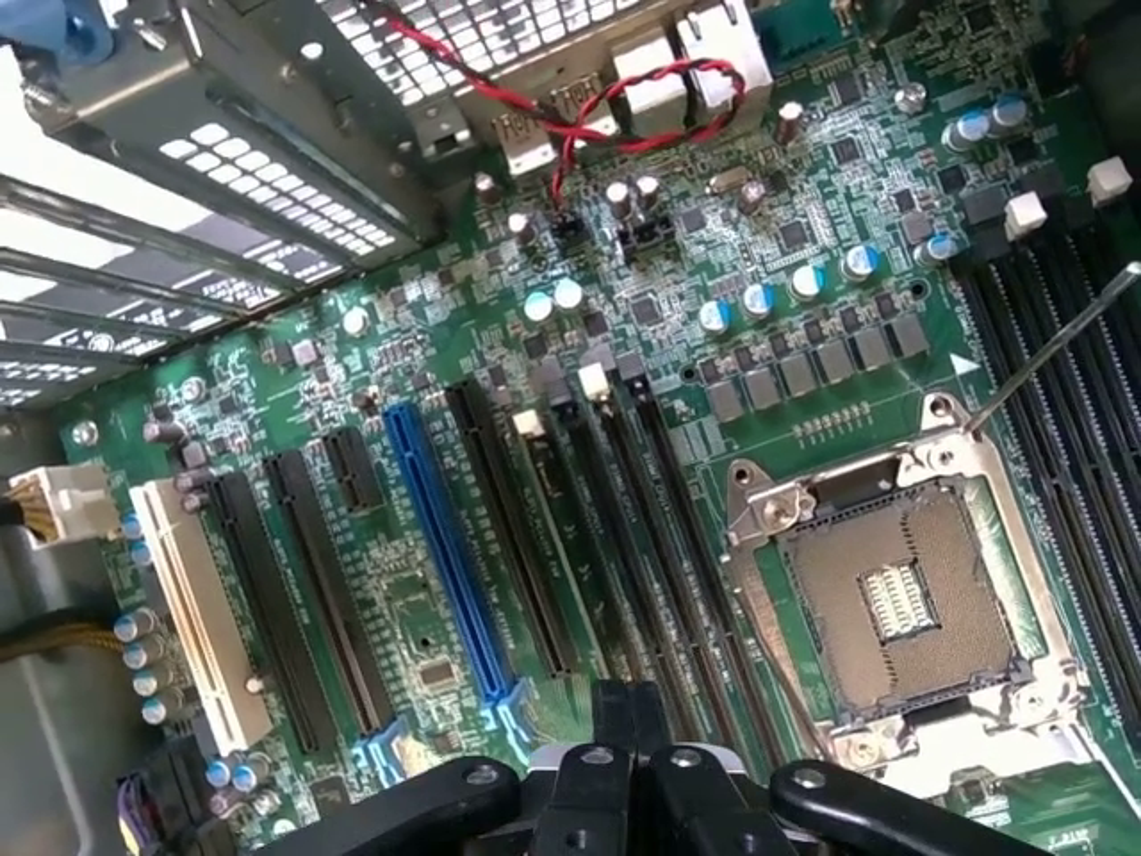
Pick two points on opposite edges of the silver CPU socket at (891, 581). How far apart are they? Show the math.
Actual size ≈ 8.7 cm
Edges: (847, 463), (964, 772)
Apparent size = √((964 - 847)² + (772 - 463)²) = 330 px
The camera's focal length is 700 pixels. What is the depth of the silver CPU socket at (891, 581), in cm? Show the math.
Distance = focal length · actual size / apparent size = 700 · 8.7 / 330 = 18.5 cm
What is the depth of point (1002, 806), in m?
0.195
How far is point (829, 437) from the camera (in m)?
0.198
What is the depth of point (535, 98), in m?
0.186
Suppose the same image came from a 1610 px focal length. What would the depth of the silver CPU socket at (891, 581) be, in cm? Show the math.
Distance = focal length · actual size / apparent size = 1610 · 8.7 / 330 = 42.4 cm
